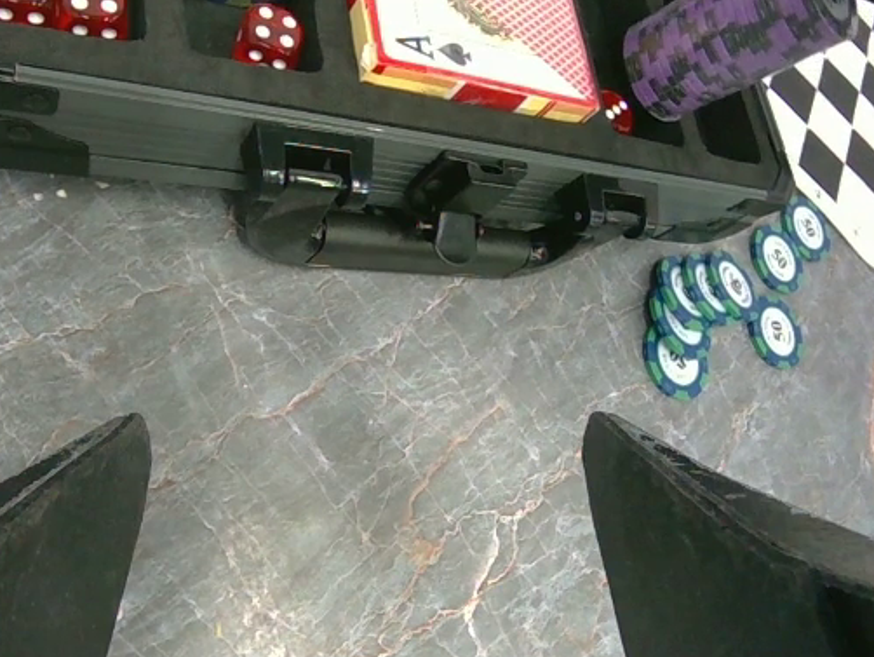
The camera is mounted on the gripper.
**Question:** Distance the end effector must still advance to come level with the red die at [268, 40]?
**Answer:** Still 5.1 inches.

**Question:** The red die at [268, 40], relative to the gripper: left side or right side?
**Answer:** I'm going with left.

